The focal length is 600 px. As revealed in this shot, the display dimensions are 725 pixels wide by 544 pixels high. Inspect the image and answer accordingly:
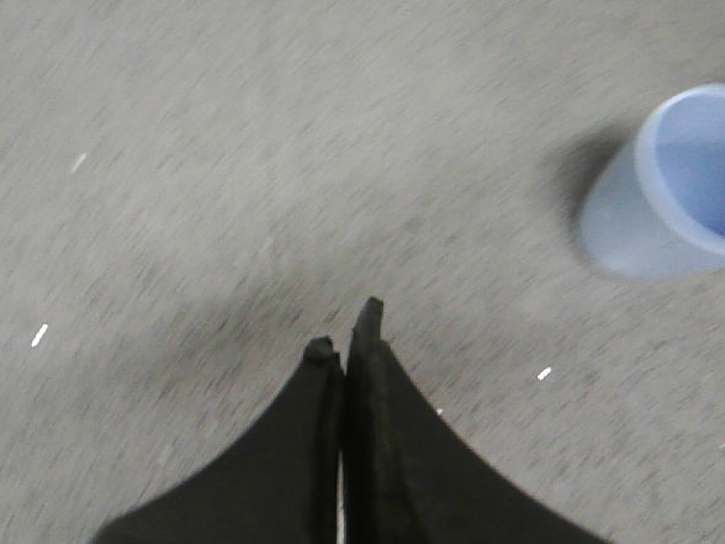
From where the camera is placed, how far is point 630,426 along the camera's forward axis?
13.06 inches

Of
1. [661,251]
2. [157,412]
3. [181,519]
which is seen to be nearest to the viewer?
[181,519]

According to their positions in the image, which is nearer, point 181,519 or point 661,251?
point 181,519

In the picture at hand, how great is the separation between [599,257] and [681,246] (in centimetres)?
7.6

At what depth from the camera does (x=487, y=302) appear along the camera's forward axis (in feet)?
1.128

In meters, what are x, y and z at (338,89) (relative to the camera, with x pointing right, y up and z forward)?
(-0.015, 0.114, 0.372)

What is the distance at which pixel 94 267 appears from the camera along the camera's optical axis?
0.336 metres

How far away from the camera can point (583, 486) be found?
323mm

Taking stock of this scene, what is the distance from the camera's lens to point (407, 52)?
0.381 m

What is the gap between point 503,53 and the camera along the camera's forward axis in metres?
0.385

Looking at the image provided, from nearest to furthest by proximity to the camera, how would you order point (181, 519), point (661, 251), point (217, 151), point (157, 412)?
point (181, 519) → point (661, 251) → point (157, 412) → point (217, 151)

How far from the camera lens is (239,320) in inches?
13.13

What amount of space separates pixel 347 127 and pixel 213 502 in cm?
32.1

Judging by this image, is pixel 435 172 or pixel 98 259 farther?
pixel 435 172

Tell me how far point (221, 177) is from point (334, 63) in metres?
0.103

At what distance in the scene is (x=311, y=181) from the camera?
356 millimetres

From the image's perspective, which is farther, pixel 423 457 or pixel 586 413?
pixel 586 413

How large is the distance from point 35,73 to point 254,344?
8.44 inches

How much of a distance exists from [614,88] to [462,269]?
0.156 m

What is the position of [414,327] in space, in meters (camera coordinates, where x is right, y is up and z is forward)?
(0.029, -0.031, 0.338)

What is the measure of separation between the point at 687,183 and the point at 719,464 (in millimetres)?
150

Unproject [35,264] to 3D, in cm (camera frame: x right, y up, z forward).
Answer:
(-18.1, 0.4, 33.4)

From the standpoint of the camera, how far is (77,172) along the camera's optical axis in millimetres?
348
